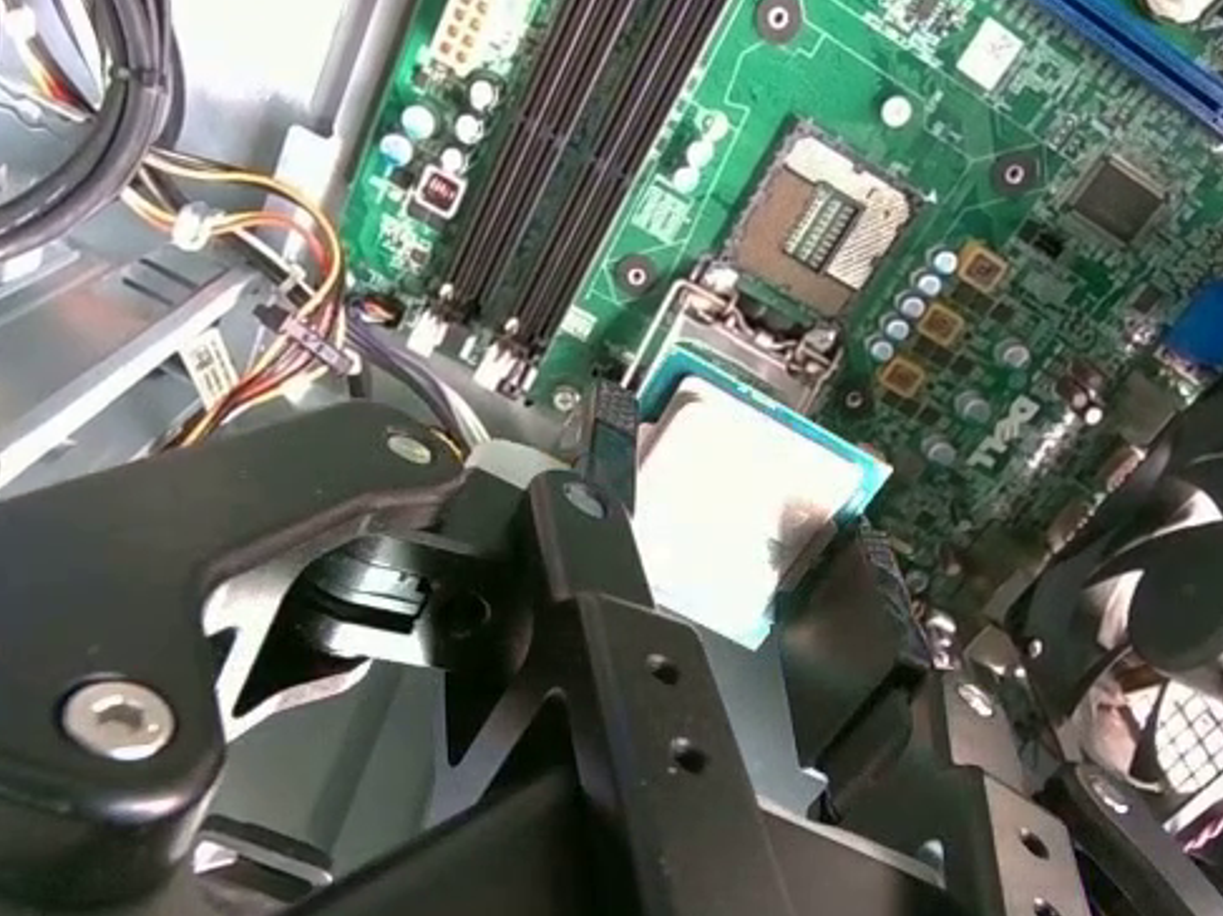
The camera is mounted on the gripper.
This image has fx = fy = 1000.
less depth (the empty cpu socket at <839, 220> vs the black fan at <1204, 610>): The black fan.
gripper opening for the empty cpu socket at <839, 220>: 1.6 in.
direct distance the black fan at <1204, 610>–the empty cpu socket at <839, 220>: 5.4 in.
